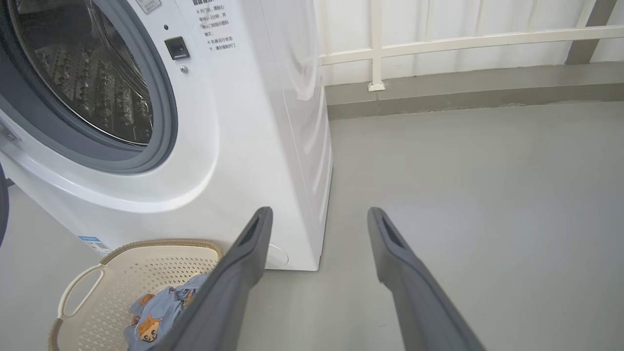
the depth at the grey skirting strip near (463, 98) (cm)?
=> I'd say 92.8 cm.
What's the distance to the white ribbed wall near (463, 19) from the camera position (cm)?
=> 87.7 cm, roughly.
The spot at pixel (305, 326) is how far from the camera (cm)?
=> Depth: 43.9 cm.
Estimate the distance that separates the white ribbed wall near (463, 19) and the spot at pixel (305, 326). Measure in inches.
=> My estimate is 44.1 in.
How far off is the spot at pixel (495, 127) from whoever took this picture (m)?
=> Somewhere near 0.811 m.
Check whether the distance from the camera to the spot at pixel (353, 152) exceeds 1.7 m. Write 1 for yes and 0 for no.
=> 0
